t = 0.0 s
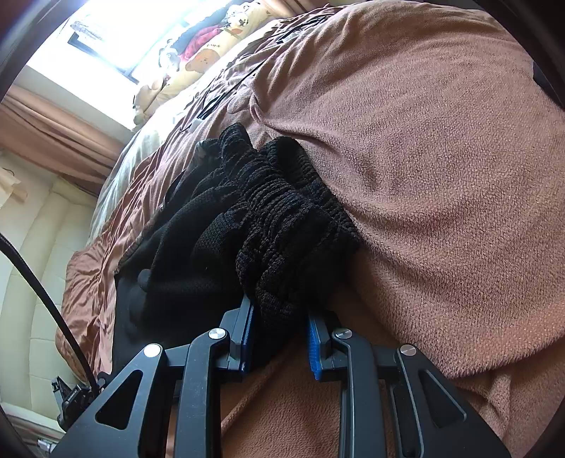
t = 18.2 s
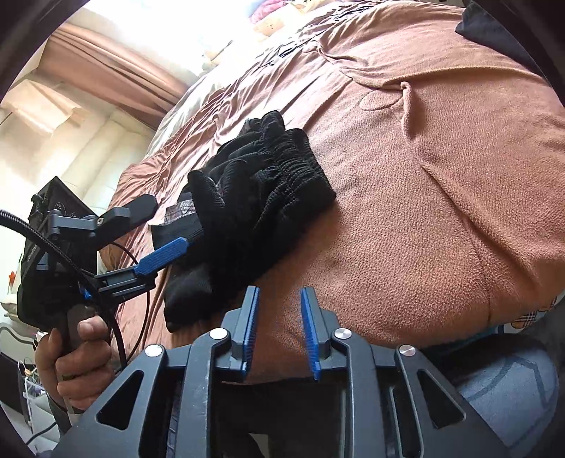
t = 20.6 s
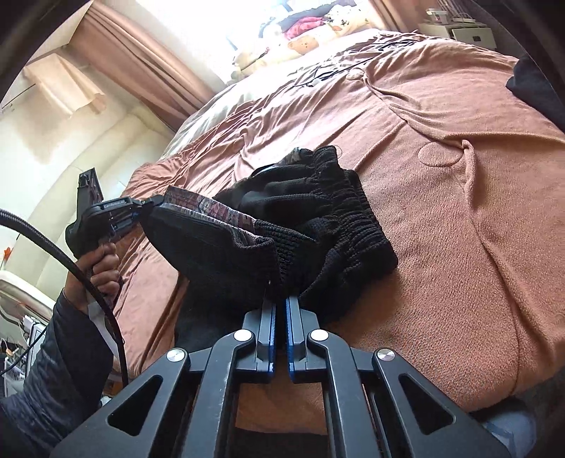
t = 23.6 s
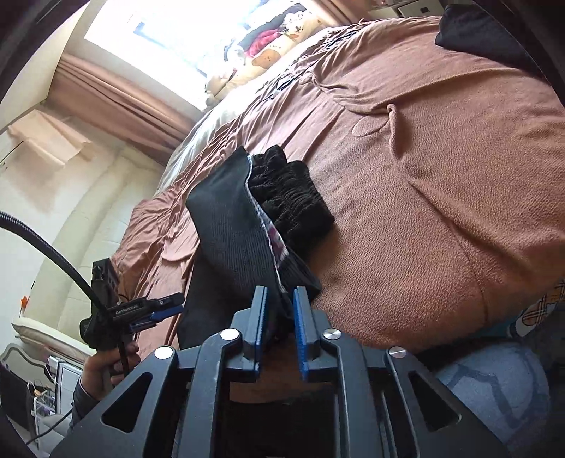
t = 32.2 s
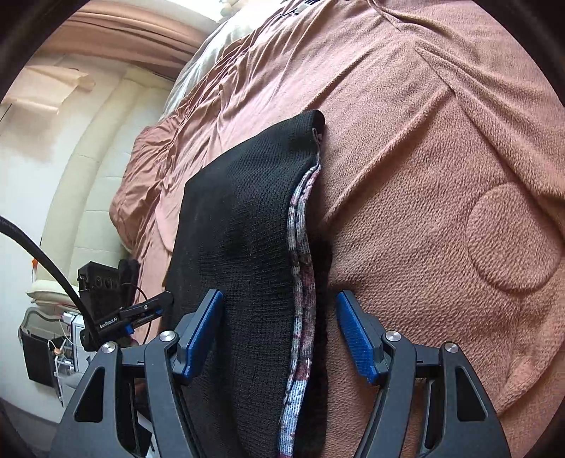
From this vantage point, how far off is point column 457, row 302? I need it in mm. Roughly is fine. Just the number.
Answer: 75
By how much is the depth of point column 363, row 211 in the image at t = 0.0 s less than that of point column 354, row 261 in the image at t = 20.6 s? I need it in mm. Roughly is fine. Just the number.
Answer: 60
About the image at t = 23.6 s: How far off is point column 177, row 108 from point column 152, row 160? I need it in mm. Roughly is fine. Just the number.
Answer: 527
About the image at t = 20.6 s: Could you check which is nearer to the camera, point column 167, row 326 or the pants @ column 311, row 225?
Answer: pants @ column 311, row 225
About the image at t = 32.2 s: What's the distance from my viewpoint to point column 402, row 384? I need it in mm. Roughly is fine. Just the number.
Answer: 49
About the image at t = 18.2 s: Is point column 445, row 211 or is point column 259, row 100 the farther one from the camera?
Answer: point column 259, row 100
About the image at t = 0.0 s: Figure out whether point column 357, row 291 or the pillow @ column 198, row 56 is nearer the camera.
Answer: point column 357, row 291
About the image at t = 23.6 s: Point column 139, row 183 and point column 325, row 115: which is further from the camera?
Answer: point column 139, row 183
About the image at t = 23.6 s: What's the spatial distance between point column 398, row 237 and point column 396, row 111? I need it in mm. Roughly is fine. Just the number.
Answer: 179
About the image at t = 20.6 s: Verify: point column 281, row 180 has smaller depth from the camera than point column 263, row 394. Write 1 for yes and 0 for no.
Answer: 0
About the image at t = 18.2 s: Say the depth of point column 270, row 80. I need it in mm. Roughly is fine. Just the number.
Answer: 487
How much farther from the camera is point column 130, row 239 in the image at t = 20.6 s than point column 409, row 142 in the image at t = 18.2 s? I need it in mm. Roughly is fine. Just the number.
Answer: 572
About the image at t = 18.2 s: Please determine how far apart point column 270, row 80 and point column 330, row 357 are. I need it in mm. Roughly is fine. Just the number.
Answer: 627
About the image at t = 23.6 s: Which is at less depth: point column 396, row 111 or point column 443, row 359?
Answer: point column 443, row 359
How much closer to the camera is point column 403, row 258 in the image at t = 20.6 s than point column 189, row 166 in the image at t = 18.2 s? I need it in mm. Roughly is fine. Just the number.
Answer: 442
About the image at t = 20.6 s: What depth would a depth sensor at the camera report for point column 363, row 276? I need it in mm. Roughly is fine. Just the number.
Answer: 167
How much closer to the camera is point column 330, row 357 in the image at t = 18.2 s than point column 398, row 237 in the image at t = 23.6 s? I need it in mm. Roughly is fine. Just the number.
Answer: 97
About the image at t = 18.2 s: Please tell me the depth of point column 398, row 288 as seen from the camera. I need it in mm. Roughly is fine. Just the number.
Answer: 134
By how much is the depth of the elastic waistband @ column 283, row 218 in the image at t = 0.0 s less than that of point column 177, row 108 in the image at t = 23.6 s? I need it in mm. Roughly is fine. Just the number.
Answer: 1363
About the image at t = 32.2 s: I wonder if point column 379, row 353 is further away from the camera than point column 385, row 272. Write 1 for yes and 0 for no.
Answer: 0
